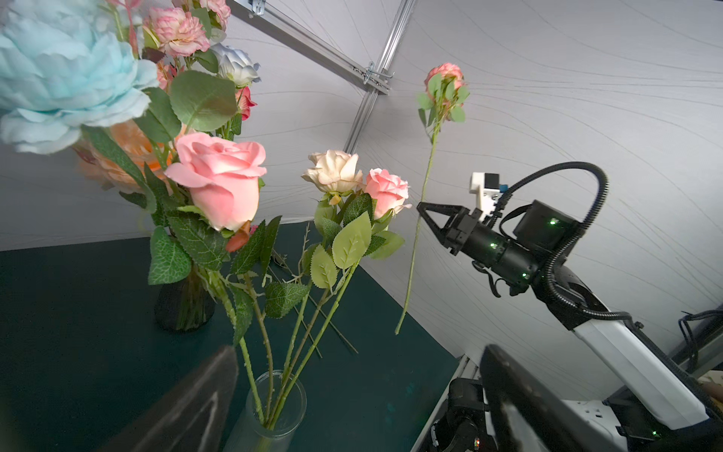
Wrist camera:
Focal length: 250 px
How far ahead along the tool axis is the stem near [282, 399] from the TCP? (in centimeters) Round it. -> About 11 centimeters.
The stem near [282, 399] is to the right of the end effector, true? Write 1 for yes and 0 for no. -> 0
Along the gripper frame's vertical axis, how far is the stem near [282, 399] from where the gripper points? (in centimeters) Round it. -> 22 centimeters down.
